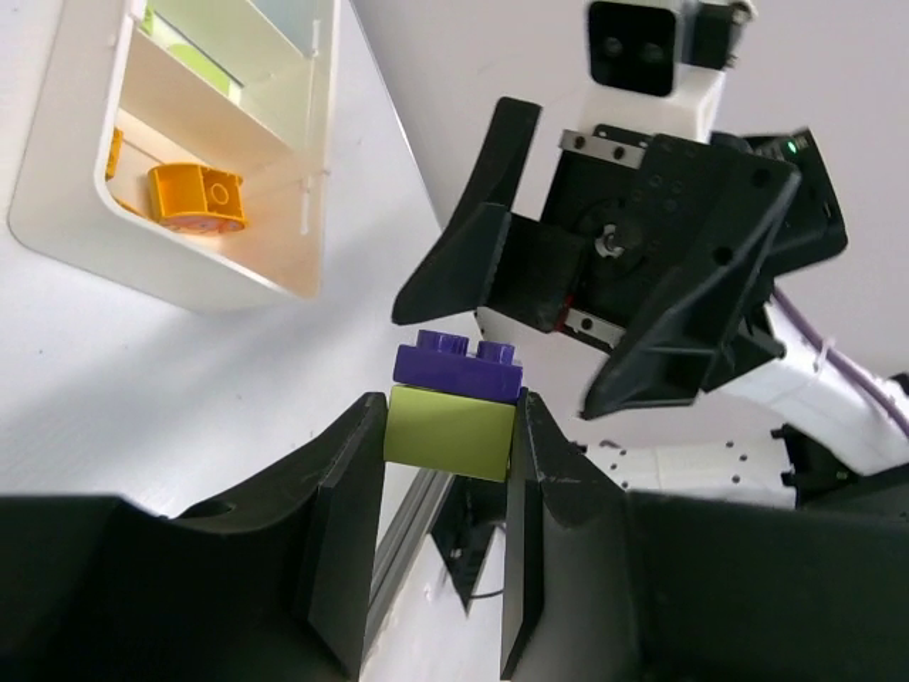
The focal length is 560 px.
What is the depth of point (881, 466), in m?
0.432
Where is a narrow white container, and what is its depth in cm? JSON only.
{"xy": [111, 78], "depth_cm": 24.7}
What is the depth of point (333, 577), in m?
0.086
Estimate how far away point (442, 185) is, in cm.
78.5
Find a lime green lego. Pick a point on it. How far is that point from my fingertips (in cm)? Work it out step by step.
Where the fingertips would meet: at (431, 408), depth: about 14.9 cm
Lime green lego: at (456, 434), depth: about 13.8 cm
Forward = object depth - fingertip depth = 13.8 - 14.9 = -1.1 cm
Right of the fingertips: about 0.7 cm
Down from the fingertips: about 0.5 cm
Straight-line distance = sqrt(forward^2 + right^2 + down^2) = sqrt((-1.1)^2 + 0.7^2 + 0.5^2) = 1.4 cm
